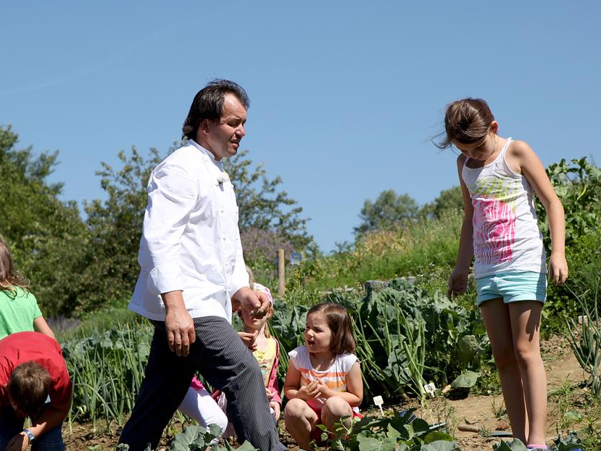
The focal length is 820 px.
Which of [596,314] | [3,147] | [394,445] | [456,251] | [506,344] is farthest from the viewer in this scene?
[3,147]

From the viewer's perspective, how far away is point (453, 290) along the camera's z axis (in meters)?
3.91

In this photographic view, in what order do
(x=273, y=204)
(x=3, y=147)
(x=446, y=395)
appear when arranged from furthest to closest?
(x=3, y=147) → (x=273, y=204) → (x=446, y=395)

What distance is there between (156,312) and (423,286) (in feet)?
16.6

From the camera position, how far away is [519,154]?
3.50 m

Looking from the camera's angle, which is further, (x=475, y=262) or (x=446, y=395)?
(x=446, y=395)

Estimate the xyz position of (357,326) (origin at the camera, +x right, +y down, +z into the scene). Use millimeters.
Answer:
(352, 631, 5156)

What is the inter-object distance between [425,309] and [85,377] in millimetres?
2351

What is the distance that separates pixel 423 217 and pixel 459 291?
39.6ft

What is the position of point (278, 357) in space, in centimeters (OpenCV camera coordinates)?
(-14, 84, 524)

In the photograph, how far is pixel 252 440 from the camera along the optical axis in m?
3.17

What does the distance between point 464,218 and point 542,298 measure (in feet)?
1.69

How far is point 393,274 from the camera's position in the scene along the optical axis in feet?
34.8

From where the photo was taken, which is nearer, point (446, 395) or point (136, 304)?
point (136, 304)

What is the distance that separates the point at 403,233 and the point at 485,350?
9214 mm

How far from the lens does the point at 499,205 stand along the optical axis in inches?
138

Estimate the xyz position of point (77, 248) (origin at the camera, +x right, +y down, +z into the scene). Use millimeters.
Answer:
(-5502, 563, 20170)

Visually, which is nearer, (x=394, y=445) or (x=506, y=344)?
(x=394, y=445)

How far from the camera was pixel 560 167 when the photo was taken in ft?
21.0

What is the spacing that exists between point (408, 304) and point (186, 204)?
2.42 metres

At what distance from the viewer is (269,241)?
1797 centimetres

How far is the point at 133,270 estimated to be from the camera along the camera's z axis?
19.3 metres

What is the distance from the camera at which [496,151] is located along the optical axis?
11.7 ft
